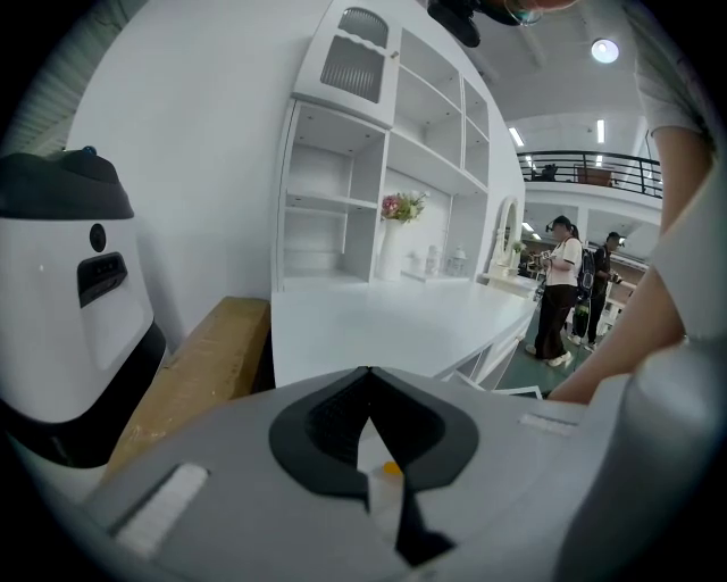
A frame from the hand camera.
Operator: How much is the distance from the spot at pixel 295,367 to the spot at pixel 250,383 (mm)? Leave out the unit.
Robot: 183
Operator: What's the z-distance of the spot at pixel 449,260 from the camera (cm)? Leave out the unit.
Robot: 89.8
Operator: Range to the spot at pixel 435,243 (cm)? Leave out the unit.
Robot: 98.8
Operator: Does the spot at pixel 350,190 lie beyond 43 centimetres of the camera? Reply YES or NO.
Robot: YES
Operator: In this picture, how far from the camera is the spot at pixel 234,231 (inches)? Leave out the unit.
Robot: 19.4
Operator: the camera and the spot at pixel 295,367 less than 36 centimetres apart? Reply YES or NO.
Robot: YES
